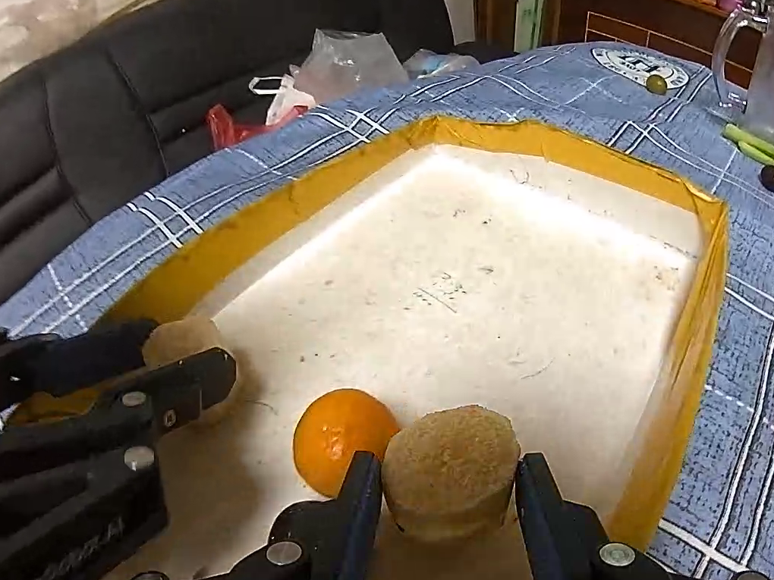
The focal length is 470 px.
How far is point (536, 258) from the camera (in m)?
0.23
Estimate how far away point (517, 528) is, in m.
0.14
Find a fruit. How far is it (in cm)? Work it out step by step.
Pixel: (344, 421)
Edge pixels: (297, 470), (381, 402)
Span in the image = √((381 − 297)² + (470 − 402)²) = 108 px
True span ≈ 3.4 cm
Depth = focal length × true span ÷ span in the image = 470 × 3.4 ÷ 108 = 14.8 cm
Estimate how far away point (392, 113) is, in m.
0.32
